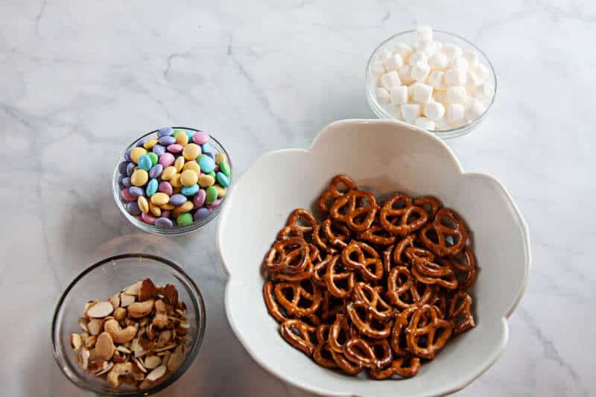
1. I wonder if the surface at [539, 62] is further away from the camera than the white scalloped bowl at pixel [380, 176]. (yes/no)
yes
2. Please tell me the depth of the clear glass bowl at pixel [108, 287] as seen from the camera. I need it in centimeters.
about 70.5 centimeters
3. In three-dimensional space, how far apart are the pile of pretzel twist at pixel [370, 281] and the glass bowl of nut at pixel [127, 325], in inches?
about 7.1 inches
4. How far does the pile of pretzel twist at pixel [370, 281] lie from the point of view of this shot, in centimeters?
about 66.2 centimeters
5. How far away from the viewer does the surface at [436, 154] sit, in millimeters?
about 674 millimeters
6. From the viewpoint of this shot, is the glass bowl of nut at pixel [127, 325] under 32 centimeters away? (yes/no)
no
